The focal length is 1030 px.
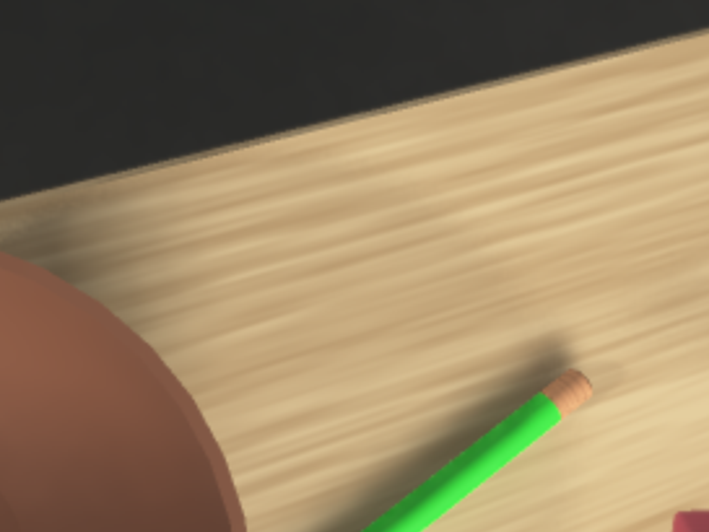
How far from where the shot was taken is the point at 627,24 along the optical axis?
1.363 meters

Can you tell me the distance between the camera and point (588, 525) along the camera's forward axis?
0.933 ft

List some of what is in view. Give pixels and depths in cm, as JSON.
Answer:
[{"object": "pen", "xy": [416, 512], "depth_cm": 26.1}]

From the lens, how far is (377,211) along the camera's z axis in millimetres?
275

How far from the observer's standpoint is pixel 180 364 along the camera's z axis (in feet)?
0.846

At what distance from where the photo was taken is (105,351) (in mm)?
212

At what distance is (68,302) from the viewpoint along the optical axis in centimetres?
19.7

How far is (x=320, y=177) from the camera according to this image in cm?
27.2
